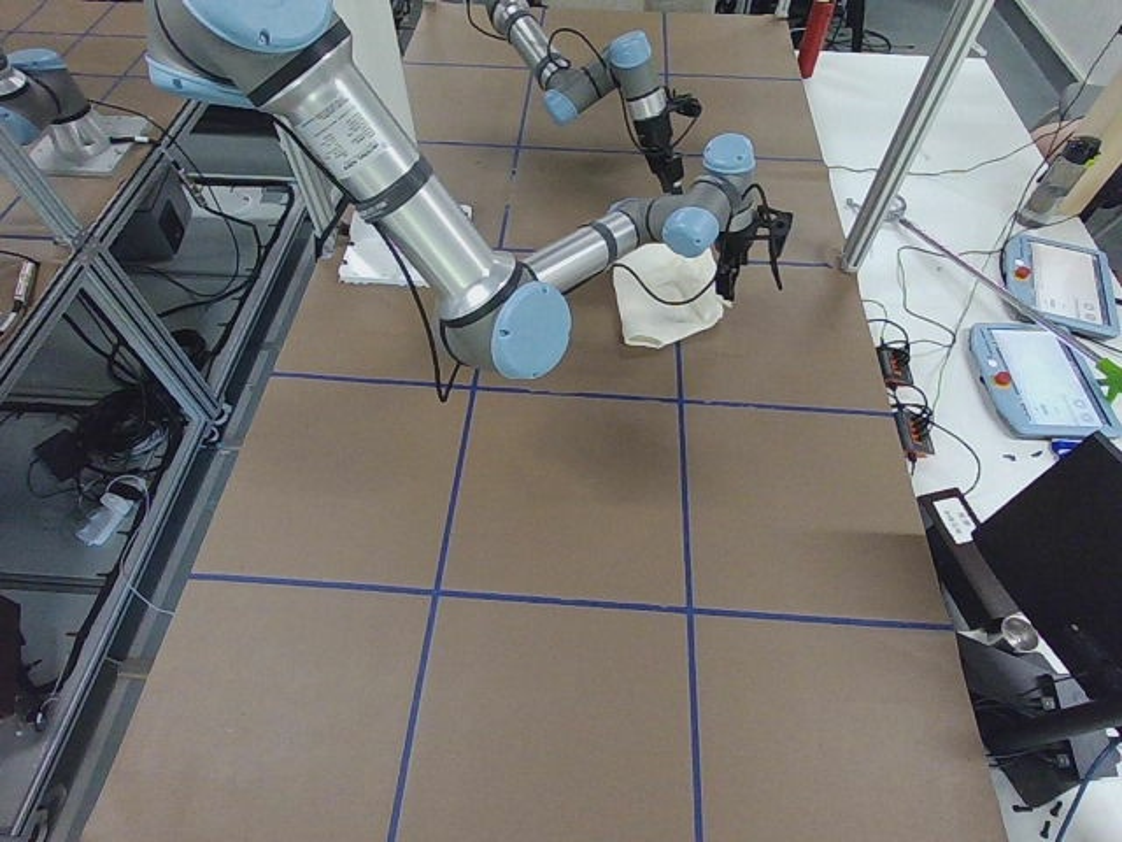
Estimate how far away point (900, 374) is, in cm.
137.3
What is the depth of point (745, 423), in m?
1.212
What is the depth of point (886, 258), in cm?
162.2
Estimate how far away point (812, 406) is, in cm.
123.4
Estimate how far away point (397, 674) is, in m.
0.953
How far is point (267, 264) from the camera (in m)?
2.470
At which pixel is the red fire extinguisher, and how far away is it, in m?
(810, 51), 2.062 m
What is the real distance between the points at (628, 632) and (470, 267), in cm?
59.8
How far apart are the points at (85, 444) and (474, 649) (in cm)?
168.3
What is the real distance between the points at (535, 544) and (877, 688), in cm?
54.9
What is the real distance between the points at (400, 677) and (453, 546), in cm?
21.2
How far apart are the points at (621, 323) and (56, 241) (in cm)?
133.3
